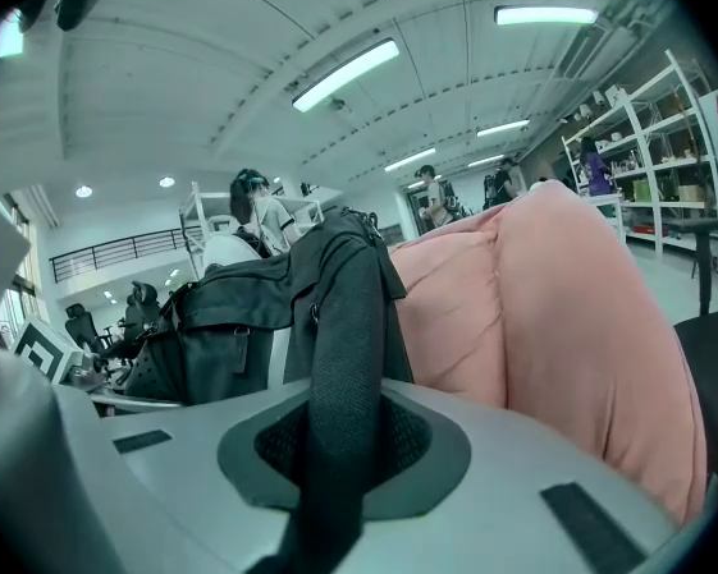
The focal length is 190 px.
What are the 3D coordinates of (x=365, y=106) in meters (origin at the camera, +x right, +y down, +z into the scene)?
(0.125, -2.760, 2.306)

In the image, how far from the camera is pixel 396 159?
14.903 feet

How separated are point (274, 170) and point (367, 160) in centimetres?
232.3

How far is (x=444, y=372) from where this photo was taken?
217 mm

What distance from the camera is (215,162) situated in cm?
224.3

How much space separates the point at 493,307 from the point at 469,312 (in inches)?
1.29

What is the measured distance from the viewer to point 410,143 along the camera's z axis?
12.620ft

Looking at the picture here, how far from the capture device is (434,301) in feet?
0.81

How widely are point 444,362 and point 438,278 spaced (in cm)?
11.0

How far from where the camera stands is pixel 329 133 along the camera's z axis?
110.31 inches

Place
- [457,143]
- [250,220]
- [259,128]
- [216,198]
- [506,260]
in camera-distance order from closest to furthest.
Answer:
[506,260] → [250,220] → [216,198] → [259,128] → [457,143]

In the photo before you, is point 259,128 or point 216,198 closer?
point 216,198

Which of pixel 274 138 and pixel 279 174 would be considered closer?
pixel 274 138

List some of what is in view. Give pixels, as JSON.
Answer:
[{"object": "pink cushion", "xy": [557, 318]}]

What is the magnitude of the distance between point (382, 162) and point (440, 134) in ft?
5.44

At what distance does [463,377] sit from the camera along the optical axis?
207mm

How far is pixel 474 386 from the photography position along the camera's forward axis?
200 mm

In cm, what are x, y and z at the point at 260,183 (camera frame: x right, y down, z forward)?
(-56.4, -60.0, 95.4)
